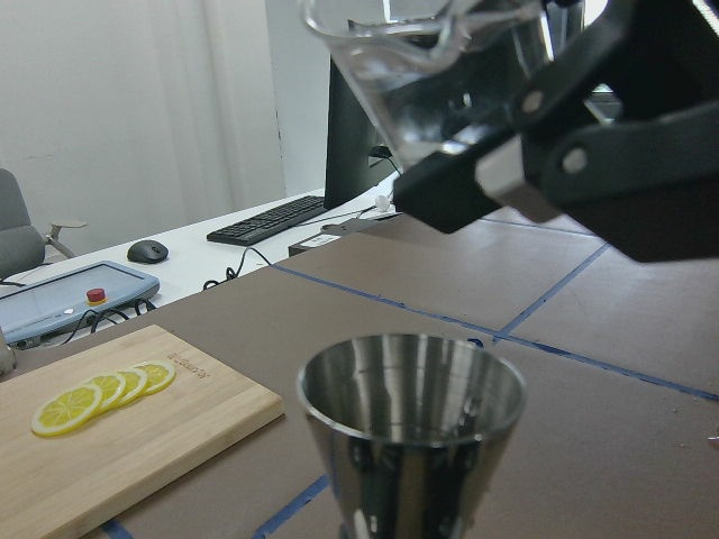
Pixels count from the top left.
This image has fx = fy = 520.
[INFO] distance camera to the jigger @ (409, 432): 236 millimeters
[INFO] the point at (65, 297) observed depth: 948 millimeters
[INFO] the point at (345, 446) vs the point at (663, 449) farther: the point at (663, 449)
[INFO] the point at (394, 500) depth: 164 millimeters
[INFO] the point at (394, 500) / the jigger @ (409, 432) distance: 73 millimeters
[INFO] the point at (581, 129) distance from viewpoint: 121 millimeters
